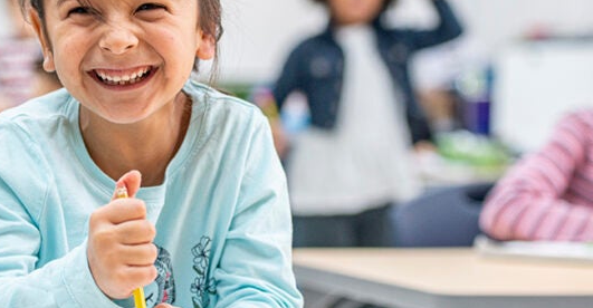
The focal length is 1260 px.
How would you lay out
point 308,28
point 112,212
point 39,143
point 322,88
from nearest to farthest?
point 112,212, point 39,143, point 322,88, point 308,28

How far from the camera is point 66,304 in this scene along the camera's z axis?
42.3 inches

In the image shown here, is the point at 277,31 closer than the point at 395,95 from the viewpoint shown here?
No

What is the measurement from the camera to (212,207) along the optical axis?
1298 millimetres

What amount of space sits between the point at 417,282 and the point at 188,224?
618 mm

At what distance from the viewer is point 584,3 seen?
264 inches

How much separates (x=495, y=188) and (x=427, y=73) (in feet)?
12.8

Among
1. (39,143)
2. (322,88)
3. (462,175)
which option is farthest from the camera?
(462,175)

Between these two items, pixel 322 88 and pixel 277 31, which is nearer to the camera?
pixel 322 88

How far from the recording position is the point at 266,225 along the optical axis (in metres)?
1.30

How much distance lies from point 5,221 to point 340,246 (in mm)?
2334

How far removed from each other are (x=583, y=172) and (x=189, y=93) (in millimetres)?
1373

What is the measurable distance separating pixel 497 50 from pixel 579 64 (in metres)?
1.04

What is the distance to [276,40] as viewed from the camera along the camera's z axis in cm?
642

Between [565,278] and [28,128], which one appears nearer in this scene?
[28,128]

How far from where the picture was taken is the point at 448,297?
5.61ft

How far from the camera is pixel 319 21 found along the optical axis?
6317 mm

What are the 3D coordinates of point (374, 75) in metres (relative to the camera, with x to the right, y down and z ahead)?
(0.23, -0.23, 3.73)

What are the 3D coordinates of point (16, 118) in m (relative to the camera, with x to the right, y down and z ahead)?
(-0.29, -0.04, 1.29)

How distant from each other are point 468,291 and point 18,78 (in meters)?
3.55

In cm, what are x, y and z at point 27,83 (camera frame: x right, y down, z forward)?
(-105, -28, 488)

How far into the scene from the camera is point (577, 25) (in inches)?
264

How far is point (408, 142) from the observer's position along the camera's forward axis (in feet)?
12.8
